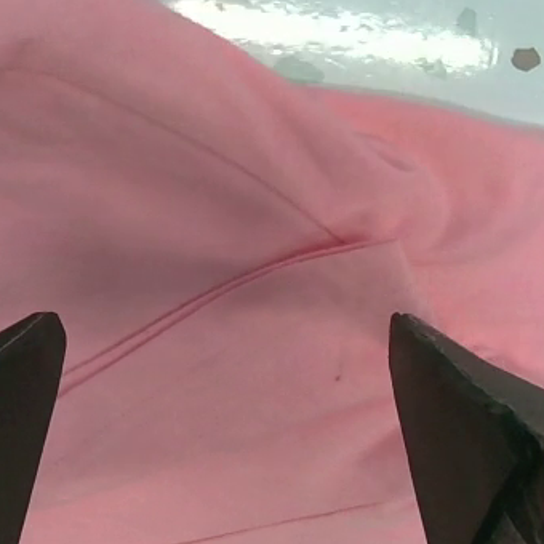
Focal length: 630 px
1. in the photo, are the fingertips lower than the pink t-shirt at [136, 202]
yes
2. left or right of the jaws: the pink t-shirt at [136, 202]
left
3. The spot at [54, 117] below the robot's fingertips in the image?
no
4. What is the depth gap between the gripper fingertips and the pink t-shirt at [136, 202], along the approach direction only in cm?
5.0
